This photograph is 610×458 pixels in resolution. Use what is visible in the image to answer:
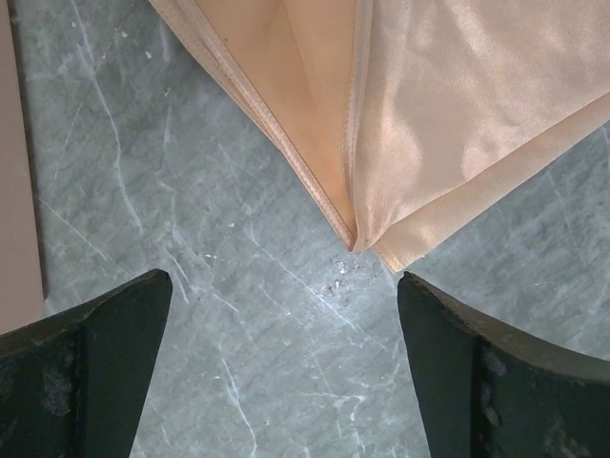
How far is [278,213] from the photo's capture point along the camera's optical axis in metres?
0.248

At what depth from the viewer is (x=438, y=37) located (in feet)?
0.683

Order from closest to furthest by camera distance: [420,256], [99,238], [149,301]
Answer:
[149,301], [420,256], [99,238]

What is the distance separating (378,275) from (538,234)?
0.313ft

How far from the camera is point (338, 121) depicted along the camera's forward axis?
0.732 feet

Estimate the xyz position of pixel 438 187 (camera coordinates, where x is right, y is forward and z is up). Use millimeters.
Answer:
(74, 228, 23)

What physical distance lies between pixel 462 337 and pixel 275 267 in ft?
0.586

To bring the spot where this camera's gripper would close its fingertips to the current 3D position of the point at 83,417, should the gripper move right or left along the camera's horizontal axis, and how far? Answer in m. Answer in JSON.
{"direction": "left", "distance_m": 0.041}

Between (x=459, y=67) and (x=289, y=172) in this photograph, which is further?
(x=289, y=172)

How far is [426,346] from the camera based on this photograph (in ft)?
0.379

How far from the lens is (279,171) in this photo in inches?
9.40

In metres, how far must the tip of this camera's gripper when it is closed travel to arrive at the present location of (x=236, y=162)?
0.110

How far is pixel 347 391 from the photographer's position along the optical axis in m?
0.293

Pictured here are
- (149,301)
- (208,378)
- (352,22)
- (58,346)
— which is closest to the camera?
(58,346)

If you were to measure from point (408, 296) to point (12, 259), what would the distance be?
0.222 metres

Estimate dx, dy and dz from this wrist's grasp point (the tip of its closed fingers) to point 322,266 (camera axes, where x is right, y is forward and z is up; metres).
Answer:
(0.020, 0.109, -0.005)

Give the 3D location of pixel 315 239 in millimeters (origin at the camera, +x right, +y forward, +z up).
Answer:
(7, 252, -6)

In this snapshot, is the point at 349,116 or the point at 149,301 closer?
the point at 149,301

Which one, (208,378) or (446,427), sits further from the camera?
(208,378)

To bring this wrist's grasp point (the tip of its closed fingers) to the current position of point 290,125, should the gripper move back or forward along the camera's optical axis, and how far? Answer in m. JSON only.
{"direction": "forward", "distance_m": 0.075}

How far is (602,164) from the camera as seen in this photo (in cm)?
22.5

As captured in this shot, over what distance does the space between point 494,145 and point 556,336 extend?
136mm

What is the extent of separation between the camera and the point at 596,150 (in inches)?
8.78

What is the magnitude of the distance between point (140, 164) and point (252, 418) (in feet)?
0.660

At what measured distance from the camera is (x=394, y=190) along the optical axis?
0.756ft

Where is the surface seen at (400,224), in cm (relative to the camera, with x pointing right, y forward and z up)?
(5.4, 23.3, 0.2)

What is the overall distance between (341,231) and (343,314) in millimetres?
63
